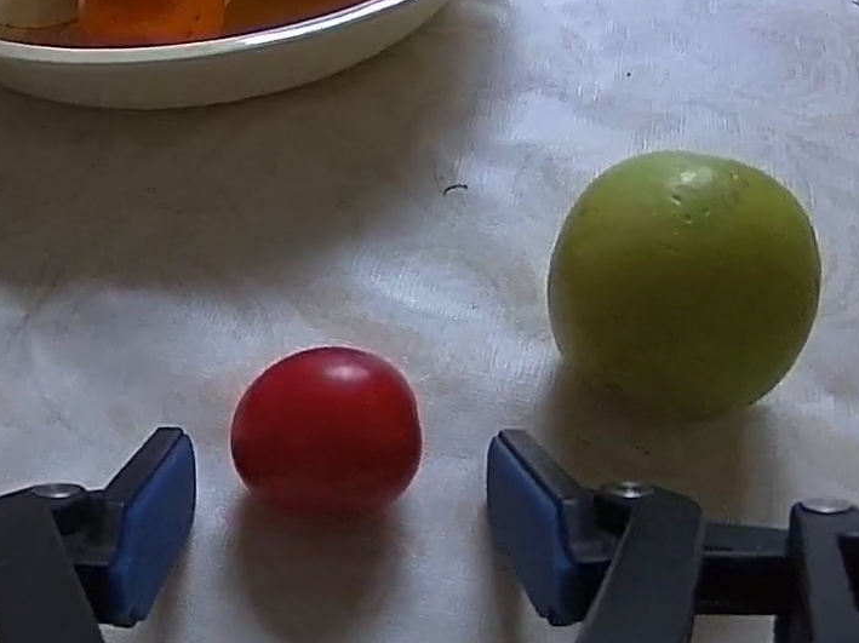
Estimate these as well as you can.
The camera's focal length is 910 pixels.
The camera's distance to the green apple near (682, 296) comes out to 0.145 m.
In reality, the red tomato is 0.032 m wide.
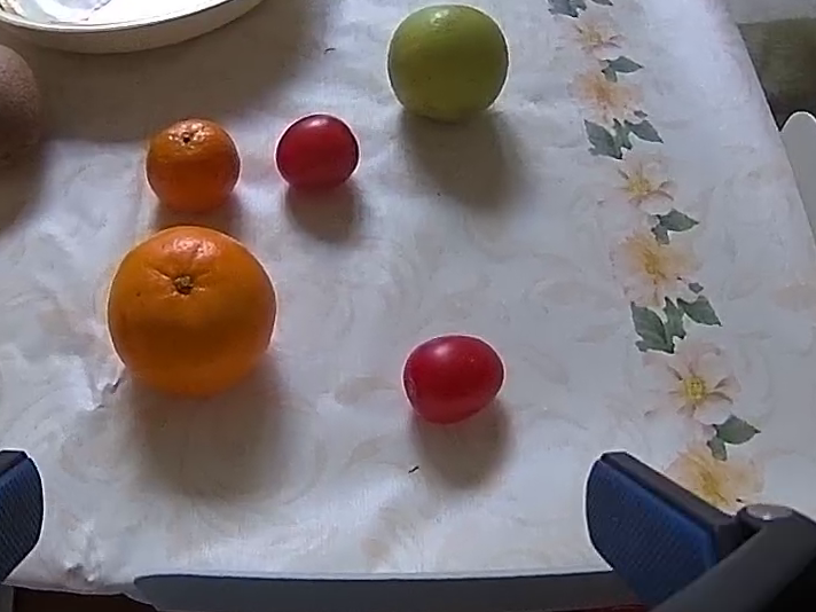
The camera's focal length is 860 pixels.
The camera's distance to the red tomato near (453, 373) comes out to 0.278 m.
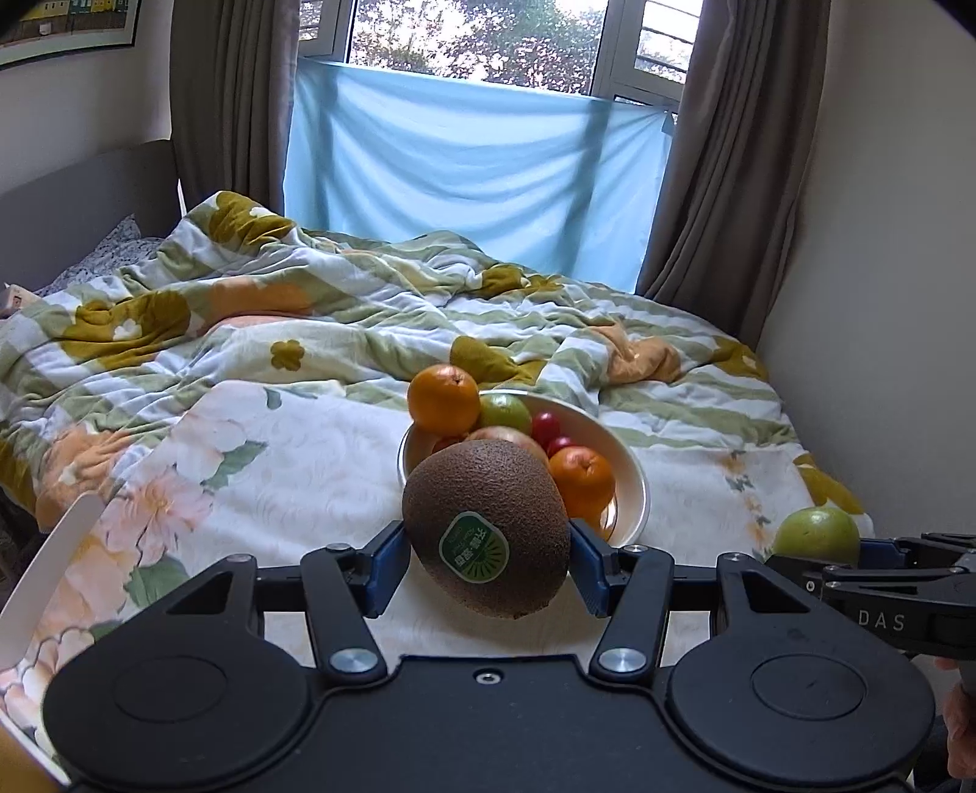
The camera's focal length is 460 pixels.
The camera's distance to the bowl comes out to 0.342 m.
